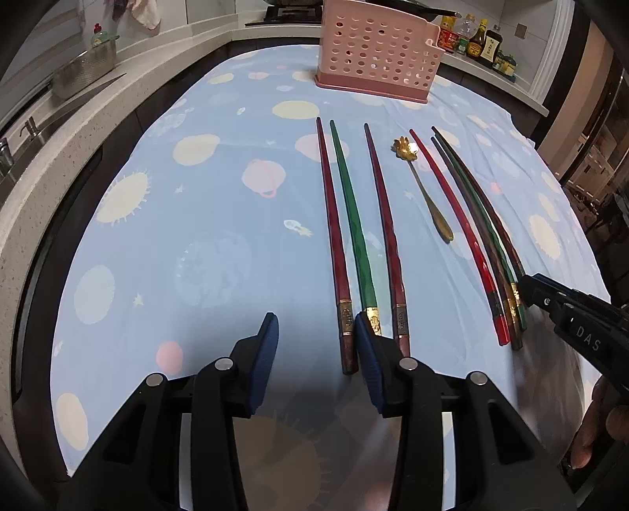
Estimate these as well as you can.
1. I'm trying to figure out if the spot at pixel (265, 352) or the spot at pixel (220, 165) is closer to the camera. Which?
the spot at pixel (265, 352)
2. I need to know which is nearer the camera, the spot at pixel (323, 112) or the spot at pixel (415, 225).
the spot at pixel (415, 225)
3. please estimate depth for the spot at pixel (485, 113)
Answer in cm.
35 cm
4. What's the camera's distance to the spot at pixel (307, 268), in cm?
14 cm
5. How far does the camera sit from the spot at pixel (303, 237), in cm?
15 cm
